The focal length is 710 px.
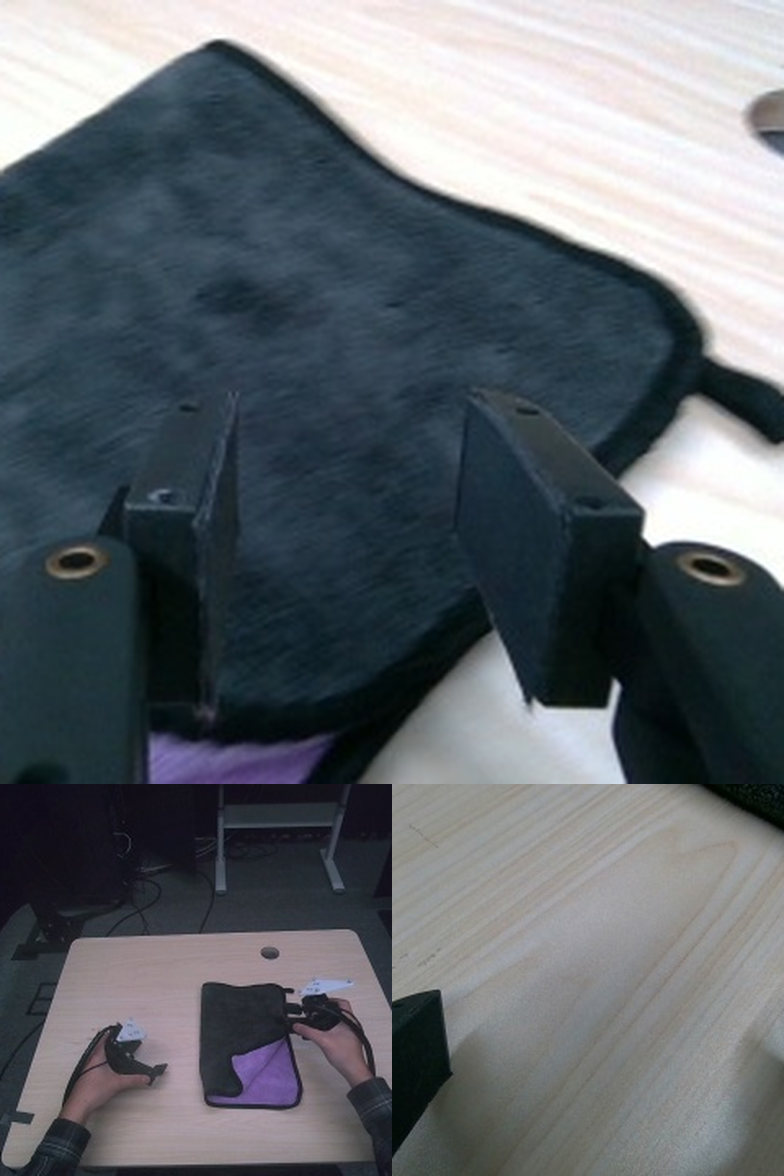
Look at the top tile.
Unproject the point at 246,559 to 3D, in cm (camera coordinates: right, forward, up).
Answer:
(-3.2, 15.4, -3.7)

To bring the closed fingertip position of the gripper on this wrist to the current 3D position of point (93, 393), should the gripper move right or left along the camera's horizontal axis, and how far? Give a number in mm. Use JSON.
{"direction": "left", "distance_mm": 68}

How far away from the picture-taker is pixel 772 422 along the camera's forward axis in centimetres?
19.0

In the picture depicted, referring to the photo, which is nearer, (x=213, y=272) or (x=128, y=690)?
(x=128, y=690)

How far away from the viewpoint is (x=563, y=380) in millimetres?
189

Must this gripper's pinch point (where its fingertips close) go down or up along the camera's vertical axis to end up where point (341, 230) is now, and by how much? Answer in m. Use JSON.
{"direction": "up", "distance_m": 0.055}

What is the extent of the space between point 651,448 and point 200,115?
0.170 metres

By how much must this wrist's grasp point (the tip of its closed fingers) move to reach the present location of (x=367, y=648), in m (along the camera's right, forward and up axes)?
(0.004, 0.036, -0.047)

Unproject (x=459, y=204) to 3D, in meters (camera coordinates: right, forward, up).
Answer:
(0.020, 0.224, 0.058)

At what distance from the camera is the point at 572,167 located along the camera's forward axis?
0.256 meters

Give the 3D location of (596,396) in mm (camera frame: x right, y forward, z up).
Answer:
(49, 187, -1)

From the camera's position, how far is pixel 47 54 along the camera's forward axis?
28.5 cm

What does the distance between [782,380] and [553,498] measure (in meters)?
0.155

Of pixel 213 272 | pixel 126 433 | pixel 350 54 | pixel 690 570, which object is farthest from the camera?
pixel 350 54

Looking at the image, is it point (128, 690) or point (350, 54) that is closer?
point (128, 690)

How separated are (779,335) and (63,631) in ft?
0.692

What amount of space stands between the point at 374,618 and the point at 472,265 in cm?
10.5

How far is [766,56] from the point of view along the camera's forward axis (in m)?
0.304

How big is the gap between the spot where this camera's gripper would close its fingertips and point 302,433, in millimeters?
62

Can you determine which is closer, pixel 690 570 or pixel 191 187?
pixel 690 570

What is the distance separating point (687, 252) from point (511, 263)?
61mm

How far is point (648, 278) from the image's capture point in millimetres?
207

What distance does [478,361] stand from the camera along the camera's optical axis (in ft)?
0.623

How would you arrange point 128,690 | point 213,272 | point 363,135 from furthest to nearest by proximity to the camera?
point 363,135, point 213,272, point 128,690

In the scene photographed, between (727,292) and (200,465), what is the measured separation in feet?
0.629

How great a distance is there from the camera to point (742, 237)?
240mm

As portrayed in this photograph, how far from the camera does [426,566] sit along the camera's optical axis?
159 mm
